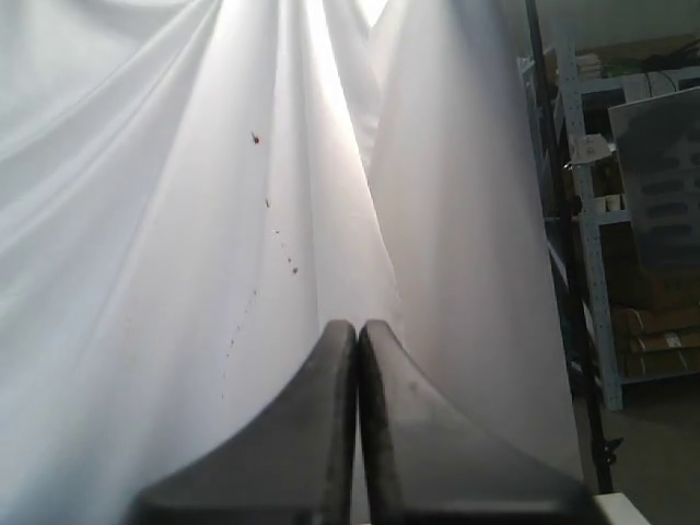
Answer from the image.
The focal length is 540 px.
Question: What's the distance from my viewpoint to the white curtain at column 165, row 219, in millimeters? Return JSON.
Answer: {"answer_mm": 909}

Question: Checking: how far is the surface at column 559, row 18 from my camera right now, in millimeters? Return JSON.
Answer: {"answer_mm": 3050}

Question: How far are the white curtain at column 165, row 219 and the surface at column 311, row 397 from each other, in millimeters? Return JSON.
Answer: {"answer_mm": 882}

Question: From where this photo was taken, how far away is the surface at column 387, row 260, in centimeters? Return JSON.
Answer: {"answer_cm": 87.8}

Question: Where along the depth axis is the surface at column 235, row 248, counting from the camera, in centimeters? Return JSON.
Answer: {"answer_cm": 91.0}

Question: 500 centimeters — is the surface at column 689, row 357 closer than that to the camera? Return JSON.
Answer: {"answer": true}

